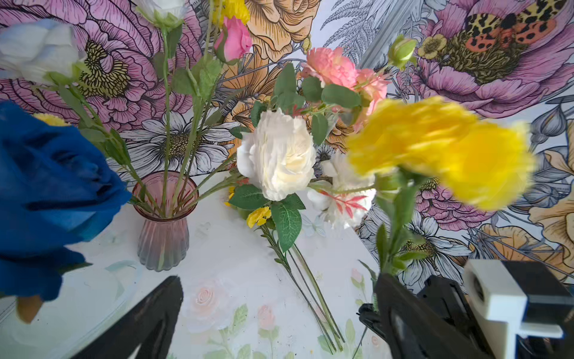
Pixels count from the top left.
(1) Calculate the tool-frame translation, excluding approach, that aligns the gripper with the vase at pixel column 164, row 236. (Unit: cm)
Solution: left by 21.3, then down by 17.4
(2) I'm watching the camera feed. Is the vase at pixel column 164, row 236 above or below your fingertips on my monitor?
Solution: above
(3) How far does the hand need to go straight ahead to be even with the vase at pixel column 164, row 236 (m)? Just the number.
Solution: 0.219
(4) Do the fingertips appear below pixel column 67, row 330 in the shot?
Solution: no
